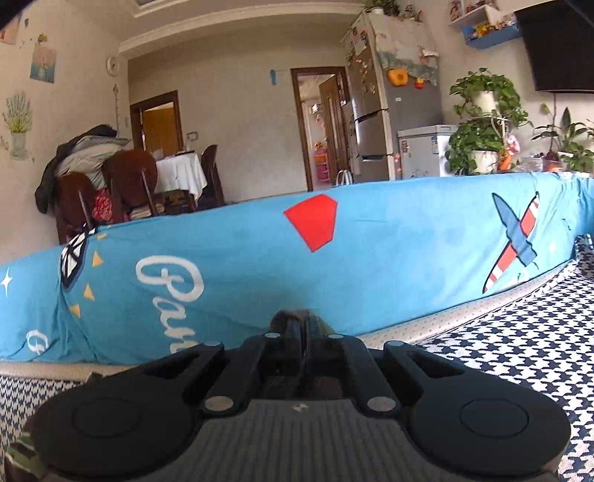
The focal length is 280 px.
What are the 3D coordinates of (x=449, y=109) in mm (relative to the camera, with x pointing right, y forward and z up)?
(1214, 1765, 1205)

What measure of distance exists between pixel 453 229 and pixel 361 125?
7.626 ft

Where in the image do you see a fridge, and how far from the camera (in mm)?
(386, 111), 1825 mm

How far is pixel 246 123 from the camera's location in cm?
363.5

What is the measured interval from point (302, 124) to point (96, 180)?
319.3 centimetres

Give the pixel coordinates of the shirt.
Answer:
(293, 315)

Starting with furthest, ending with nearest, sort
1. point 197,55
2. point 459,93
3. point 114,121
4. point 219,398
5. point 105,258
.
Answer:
point 197,55, point 114,121, point 459,93, point 105,258, point 219,398

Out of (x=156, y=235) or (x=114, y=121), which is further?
(x=114, y=121)

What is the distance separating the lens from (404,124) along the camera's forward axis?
186.1cm

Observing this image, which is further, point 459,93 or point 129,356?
point 459,93

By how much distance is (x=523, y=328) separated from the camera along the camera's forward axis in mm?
247

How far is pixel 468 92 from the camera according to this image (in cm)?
114.4

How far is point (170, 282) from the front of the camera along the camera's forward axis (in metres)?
0.290

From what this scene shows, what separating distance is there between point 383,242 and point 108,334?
361mm

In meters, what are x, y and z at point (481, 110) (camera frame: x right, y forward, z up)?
(0.999, 1.109, 0.808)

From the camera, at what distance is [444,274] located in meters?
0.315

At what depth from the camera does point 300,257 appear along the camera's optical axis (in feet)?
0.990

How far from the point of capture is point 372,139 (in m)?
2.133

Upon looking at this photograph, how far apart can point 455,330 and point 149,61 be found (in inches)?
182.14
